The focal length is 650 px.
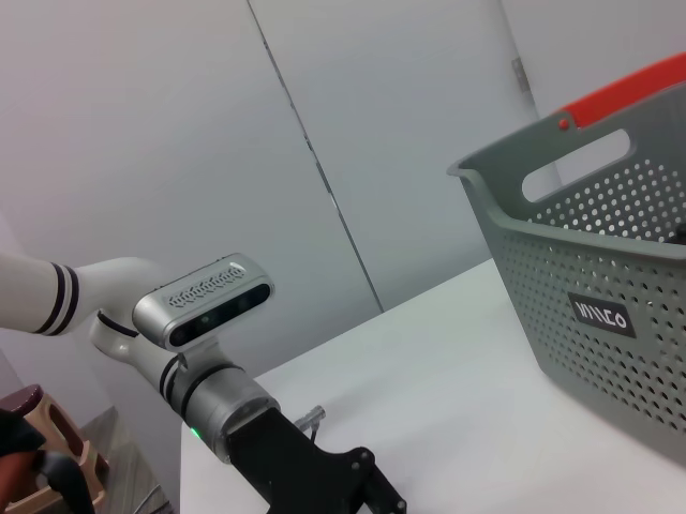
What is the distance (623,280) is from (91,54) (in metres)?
0.747

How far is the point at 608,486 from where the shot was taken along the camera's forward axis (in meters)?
0.403

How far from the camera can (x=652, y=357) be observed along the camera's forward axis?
1.176 ft

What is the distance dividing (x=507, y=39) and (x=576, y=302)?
1.987 ft

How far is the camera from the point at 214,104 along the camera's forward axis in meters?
0.886

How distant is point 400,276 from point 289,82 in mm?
321

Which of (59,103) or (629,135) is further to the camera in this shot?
(59,103)

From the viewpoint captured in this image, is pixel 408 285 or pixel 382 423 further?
pixel 408 285

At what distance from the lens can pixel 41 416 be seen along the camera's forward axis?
7.256ft

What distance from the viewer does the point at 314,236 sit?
0.943 metres

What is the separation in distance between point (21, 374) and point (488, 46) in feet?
9.050

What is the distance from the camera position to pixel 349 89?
0.906 metres

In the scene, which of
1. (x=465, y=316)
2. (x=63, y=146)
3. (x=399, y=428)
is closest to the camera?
(x=399, y=428)

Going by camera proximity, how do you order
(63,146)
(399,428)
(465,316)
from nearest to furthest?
1. (399,428)
2. (465,316)
3. (63,146)

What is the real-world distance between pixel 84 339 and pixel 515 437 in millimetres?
660

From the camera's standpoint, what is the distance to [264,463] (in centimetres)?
43.7

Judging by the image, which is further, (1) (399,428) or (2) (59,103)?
(2) (59,103)

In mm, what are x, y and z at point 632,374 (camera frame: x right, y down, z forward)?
(167, 67, 387)

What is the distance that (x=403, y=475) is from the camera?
50.2 cm

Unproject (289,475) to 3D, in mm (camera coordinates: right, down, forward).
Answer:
(-39, 141, 426)

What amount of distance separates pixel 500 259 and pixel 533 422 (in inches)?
4.98

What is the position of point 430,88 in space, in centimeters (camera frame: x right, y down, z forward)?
(11.4, -24.3, 91.9)

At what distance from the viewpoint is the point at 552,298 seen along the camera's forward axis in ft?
1.457
